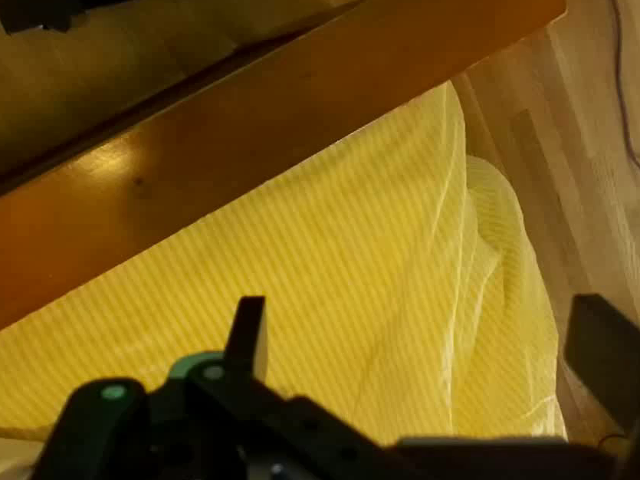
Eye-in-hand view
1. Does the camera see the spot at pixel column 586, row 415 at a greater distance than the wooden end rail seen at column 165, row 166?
yes
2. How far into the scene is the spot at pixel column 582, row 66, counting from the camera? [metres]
1.318 m
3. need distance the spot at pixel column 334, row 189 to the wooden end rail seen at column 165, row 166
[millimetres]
178 mm
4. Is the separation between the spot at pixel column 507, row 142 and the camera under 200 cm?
yes
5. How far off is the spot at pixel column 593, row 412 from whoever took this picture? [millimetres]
2196 mm
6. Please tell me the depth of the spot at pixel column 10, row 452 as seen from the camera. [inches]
17.0 in
